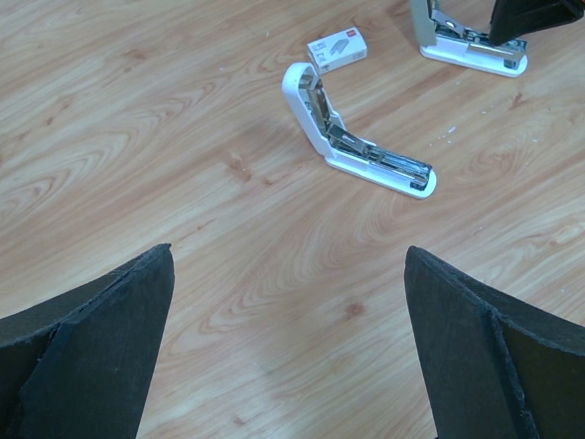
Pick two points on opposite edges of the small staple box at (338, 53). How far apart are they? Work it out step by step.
True size ≈ 3.3 cm
Edge pixels: (332, 35), (343, 65)
Size in the image = √((343 − 332)² + (65 − 35)²) = 32 px
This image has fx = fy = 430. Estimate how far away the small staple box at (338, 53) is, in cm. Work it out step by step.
Depth = focal length × true size / size in the image = 430 × 3.3 / 32 = 44.3 cm
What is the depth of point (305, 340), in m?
0.363
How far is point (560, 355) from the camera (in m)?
0.065
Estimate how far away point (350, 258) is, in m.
0.383
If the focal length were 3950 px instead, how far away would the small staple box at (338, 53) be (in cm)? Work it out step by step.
Depth = focal length × true size / size in the image = 3950 × 3.3 / 32 = 407.3 cm
